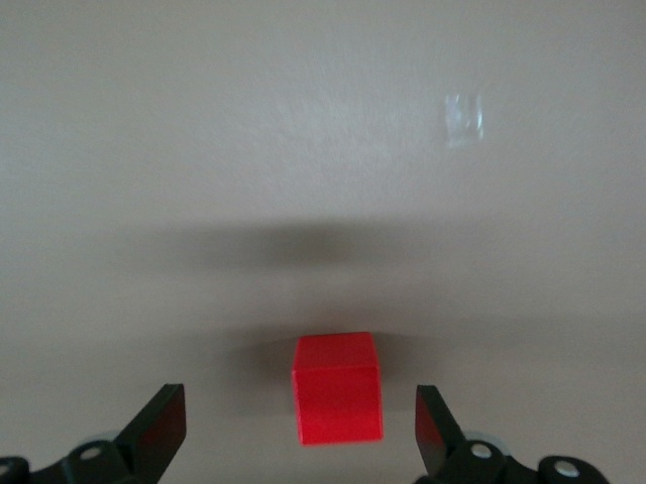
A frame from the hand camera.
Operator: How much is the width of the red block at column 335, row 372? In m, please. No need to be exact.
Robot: 0.05
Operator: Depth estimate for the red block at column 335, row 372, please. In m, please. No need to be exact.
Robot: 0.22
